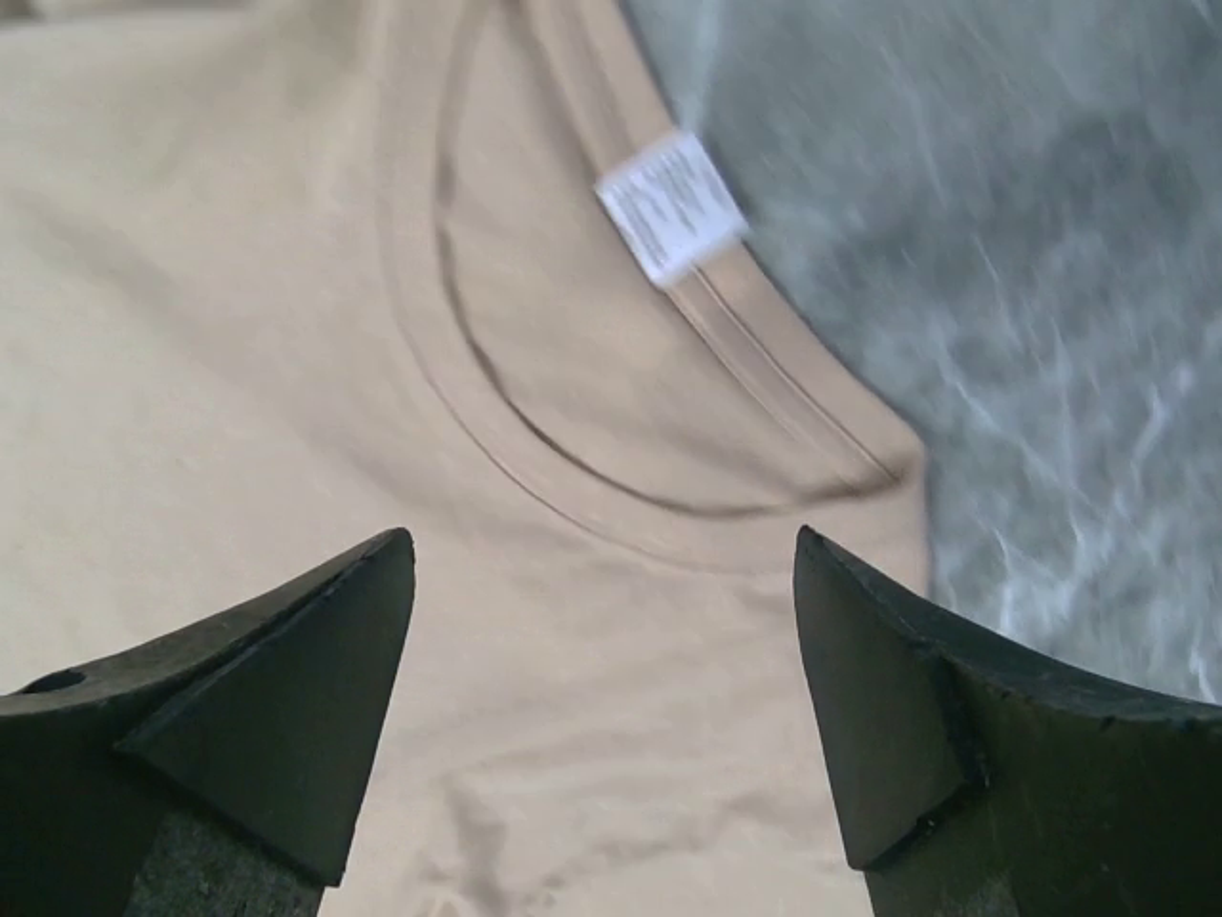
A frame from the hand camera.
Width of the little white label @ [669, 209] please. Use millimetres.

Around 30mm across.

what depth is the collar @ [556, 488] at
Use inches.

9.5in, roughly.

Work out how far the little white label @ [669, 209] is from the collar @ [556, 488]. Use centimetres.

It's about 9.2cm.

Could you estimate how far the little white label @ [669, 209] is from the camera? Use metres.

Roughly 0.207m.

